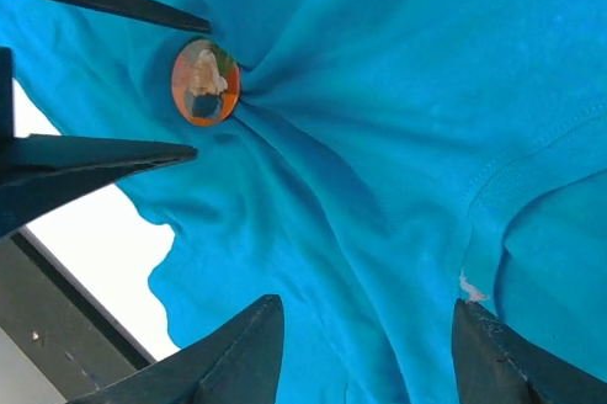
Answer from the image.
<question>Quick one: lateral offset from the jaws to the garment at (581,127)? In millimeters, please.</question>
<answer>73 millimeters right</answer>
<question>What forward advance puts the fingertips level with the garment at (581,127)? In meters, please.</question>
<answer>0.066 meters</answer>
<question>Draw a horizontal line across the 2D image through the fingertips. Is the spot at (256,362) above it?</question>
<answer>no</answer>
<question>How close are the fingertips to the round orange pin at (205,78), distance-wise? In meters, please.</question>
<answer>0.177 meters</answer>
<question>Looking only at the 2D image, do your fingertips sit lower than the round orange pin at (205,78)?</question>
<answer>yes</answer>
